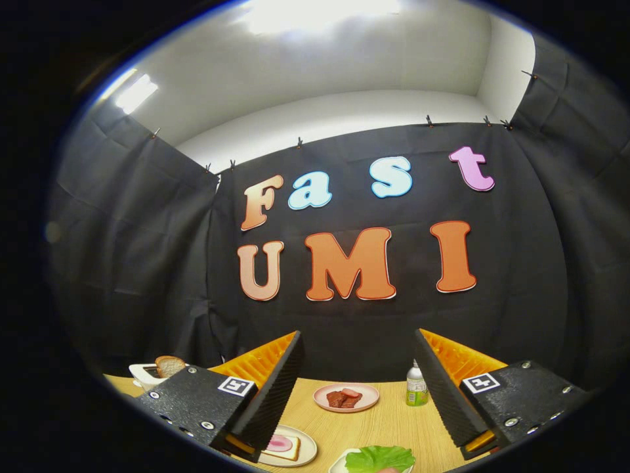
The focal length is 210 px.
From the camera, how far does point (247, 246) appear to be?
46.78 inches

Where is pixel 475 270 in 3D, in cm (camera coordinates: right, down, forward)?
(62.7, 15.2, 67.0)

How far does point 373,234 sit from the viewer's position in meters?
0.887

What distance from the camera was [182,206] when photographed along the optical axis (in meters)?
1.298

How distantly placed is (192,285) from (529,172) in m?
2.138

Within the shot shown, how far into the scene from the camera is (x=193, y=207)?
1373 millimetres

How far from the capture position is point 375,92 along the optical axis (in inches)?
74.47

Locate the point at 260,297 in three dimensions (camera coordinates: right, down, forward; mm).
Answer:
(-287, 345, 1024)

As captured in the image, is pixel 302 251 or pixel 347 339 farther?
pixel 302 251

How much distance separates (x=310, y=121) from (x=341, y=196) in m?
1.332

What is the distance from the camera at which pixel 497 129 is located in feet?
2.846

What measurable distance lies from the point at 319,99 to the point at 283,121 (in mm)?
575

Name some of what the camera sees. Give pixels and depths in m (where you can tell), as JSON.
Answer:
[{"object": "pink plate", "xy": [367, 391], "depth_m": 0.502}, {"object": "browned bread slice", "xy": [169, 365]}, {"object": "white tray", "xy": [337, 465]}, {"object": "wooden table", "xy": [367, 427]}, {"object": "small bottle", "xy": [417, 386], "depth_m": 0.367}, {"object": "cream plate", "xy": [308, 453]}]

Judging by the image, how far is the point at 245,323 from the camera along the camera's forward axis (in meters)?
1.040

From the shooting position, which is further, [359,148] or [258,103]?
[258,103]

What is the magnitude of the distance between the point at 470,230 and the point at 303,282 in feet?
2.561

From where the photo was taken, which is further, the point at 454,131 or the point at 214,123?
the point at 214,123

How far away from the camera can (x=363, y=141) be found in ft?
3.846
